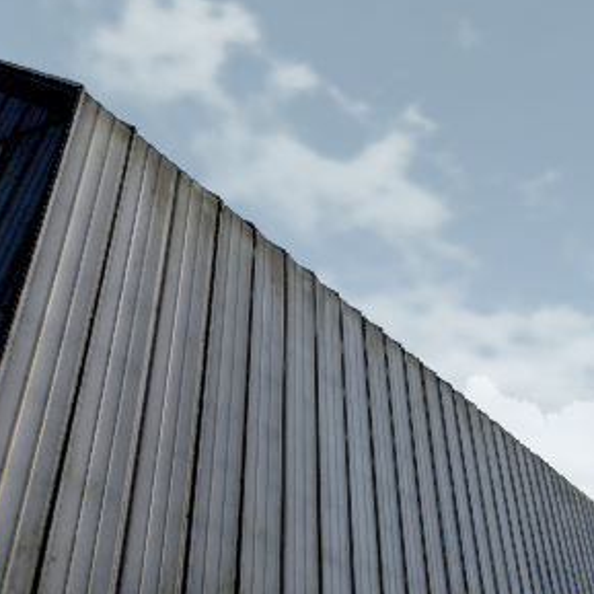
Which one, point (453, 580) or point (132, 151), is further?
point (453, 580)

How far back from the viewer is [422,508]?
68.3 ft

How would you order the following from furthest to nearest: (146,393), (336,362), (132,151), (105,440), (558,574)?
(558,574), (336,362), (132,151), (146,393), (105,440)

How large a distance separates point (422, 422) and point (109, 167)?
14458mm

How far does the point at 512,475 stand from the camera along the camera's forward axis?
97.4 ft

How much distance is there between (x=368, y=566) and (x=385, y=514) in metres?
1.78

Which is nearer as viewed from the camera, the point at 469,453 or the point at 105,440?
the point at 105,440

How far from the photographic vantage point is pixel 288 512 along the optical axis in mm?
15258

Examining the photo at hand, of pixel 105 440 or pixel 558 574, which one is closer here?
pixel 105 440

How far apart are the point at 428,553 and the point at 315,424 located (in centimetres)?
651

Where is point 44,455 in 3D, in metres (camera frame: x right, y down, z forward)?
(-3.72, 2.28, 10.51)

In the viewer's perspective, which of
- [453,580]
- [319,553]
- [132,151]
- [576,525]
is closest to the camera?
[132,151]

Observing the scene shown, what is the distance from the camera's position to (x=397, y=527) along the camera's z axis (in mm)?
19383

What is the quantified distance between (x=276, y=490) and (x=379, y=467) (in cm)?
523

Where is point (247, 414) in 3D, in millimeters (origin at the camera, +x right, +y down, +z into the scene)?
(-1022, 2448, 14790)

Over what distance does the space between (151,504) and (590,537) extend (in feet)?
113

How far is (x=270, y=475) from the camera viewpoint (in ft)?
49.4

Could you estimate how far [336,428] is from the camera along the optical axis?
18.0 meters

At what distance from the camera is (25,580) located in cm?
982

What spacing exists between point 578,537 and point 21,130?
34571mm

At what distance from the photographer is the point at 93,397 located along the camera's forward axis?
455 inches

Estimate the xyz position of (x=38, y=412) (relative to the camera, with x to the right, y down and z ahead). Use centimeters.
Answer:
(-388, 167, 1060)

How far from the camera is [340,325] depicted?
19.9 metres
